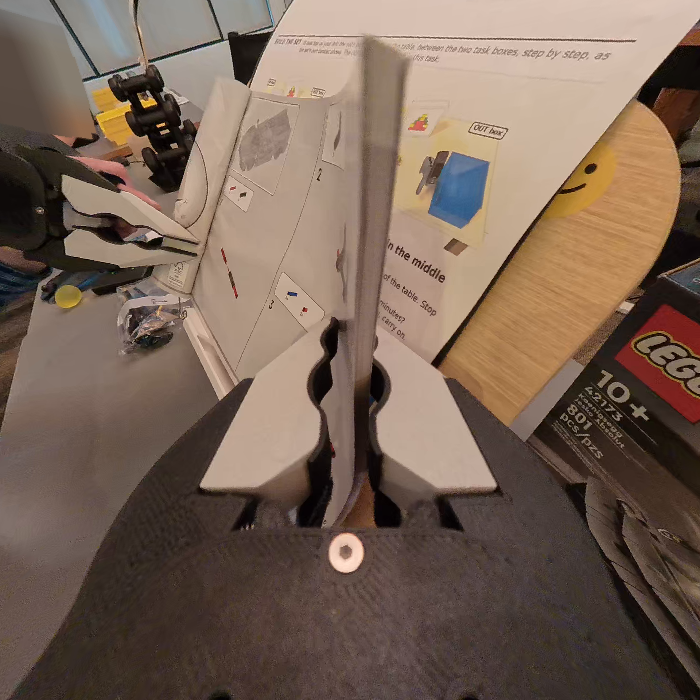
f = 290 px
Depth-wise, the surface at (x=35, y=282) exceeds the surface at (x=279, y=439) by 27.9cm.
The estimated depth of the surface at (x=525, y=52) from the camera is 11.2cm.
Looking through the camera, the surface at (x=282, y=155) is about 20.4cm away.
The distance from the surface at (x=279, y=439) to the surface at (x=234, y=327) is 18.2cm.
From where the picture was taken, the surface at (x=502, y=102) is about 11.3cm away.
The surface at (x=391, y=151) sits 6.9cm from the camera.
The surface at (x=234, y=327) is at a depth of 23.5cm.
